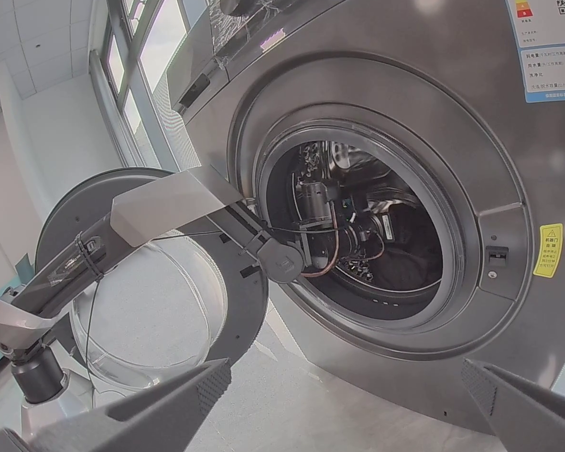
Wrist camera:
the point at (289, 206) depth estimate (cm): 46.3
the point at (449, 91) z distance from camera (cm): 14.4
nearer item, the point at (516, 53) vs the point at (293, 371): point at (516, 53)
farther from lens, the point at (204, 295) or the point at (466, 218): point at (204, 295)
Euclidean distance the point at (204, 295) to the point at (516, 53) (cm): 49.1
